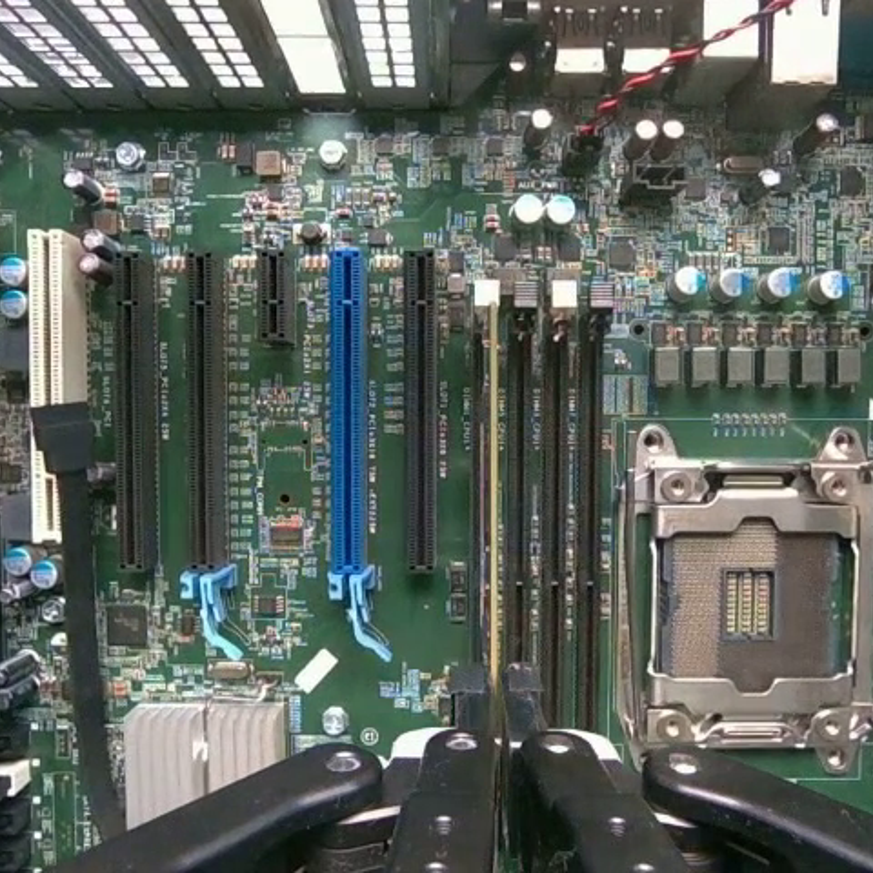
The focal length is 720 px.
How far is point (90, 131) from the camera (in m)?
0.206
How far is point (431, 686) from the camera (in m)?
0.211
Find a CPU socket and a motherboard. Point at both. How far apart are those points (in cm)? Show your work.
CPU socket: at (748, 559), depth ~ 20.7 cm
Motherboard: at (457, 390), depth ~ 20.9 cm
Offset in the image plane ~ 9.8 cm
Depth offset = 20.9 - 20.7 = 0.2 cm
Total distance = sqrt(offset in the image plane**2 + depth offset**2) = sqrt(9.8**2 + 0.2**2) = 9.8 cm
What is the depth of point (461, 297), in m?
0.207
